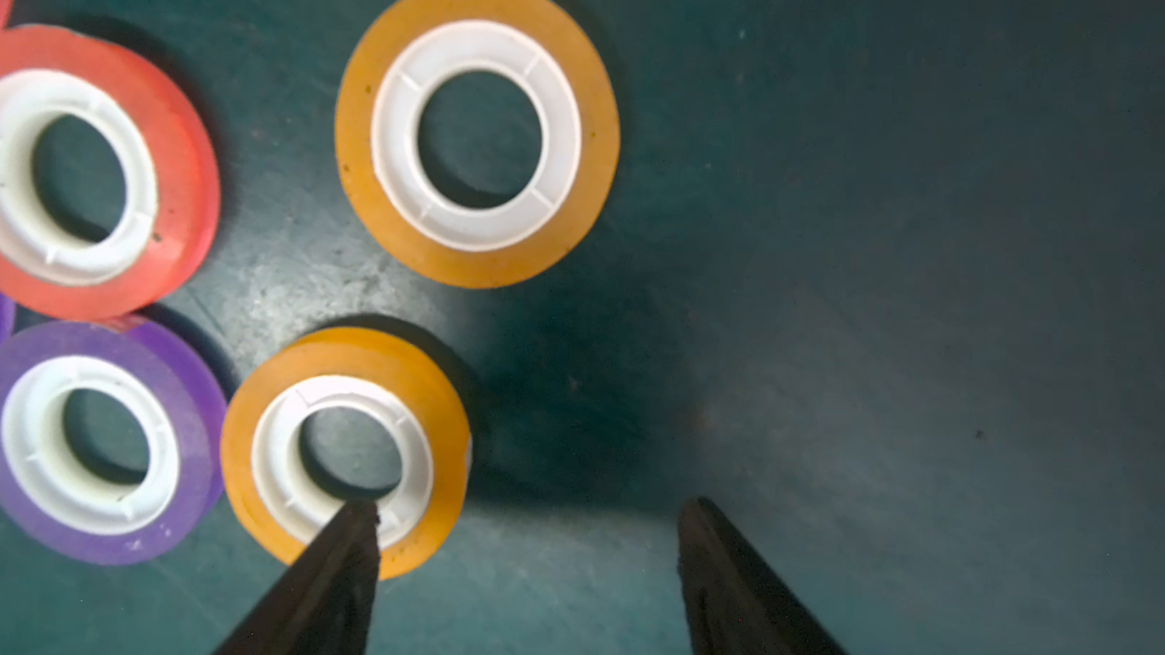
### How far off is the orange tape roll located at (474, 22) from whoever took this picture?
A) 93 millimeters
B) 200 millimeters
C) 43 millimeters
A) 93 millimeters

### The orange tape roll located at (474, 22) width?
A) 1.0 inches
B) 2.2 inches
B) 2.2 inches

